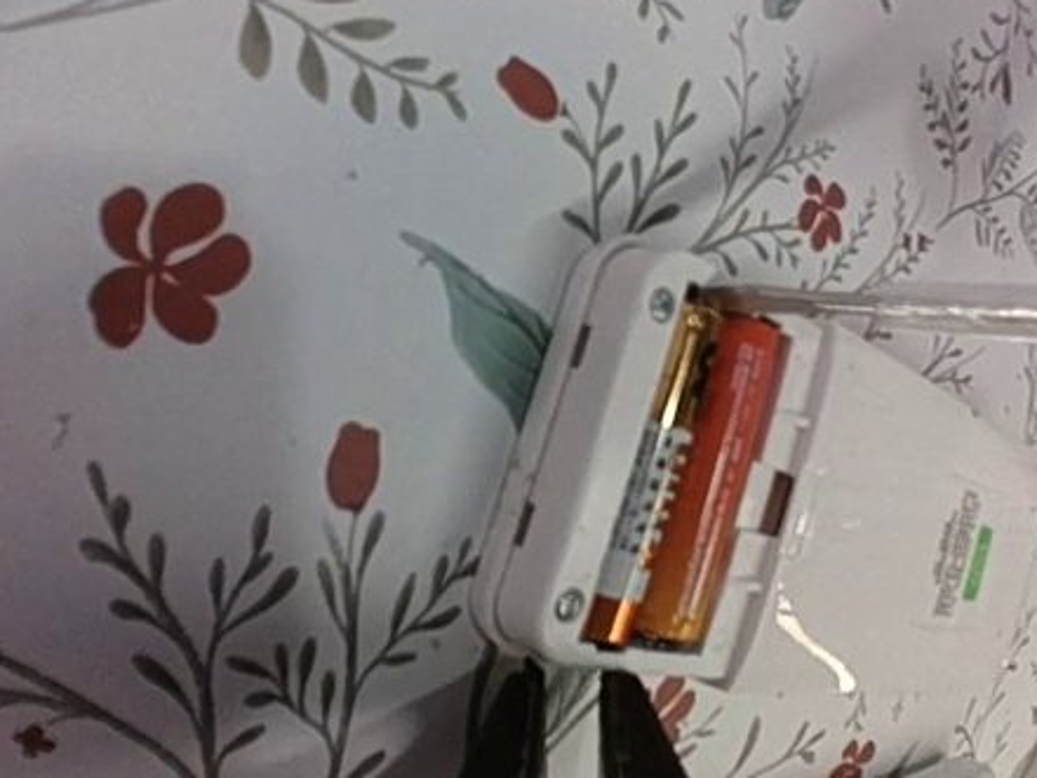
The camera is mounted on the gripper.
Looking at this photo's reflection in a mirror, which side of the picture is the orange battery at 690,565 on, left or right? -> Left.
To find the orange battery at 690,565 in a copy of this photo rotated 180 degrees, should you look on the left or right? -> Left.
